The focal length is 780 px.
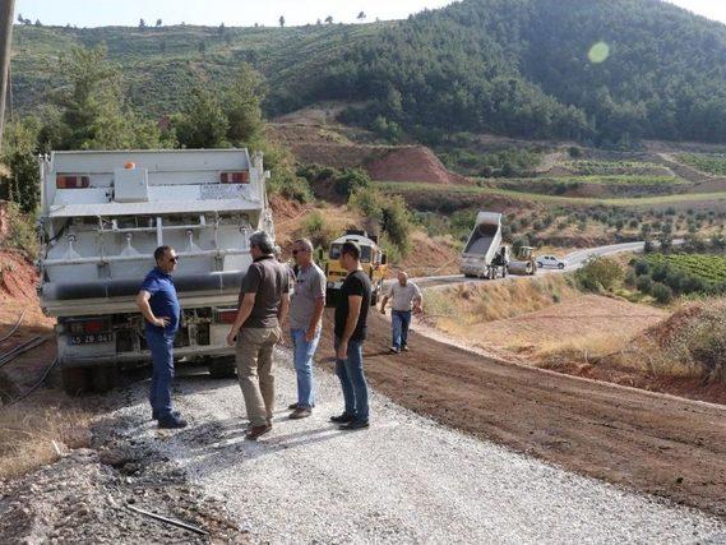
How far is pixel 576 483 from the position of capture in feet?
21.9

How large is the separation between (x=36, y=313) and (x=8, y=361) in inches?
178

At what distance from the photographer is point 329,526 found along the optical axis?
18.7ft

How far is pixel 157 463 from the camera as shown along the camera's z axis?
706 centimetres

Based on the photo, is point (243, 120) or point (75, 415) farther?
point (243, 120)

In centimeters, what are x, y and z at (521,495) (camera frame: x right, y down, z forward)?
(129, 183, 635)

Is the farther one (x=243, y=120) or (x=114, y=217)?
(x=243, y=120)

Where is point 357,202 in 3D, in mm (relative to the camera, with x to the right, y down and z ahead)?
(-298, -4123, 45690)

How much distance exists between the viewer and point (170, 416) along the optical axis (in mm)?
8082

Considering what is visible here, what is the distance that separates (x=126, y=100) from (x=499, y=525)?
46.1m

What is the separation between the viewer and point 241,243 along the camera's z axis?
10.7 m

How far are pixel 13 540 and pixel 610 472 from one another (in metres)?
4.94

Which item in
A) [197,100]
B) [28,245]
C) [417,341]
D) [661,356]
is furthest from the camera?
[197,100]

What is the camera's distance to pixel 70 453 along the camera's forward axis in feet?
24.3

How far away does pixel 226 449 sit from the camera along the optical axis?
24.2 ft

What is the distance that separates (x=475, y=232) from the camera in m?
42.1

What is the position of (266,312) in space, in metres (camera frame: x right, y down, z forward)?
(-0.95, 0.39, 7.66)

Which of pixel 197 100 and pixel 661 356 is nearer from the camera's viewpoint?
pixel 661 356

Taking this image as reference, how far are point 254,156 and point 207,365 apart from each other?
320cm

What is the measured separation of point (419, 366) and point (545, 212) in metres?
64.2

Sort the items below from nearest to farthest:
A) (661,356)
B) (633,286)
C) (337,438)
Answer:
1. (337,438)
2. (661,356)
3. (633,286)

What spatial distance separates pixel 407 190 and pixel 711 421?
210 feet

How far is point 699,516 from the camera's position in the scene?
595 centimetres
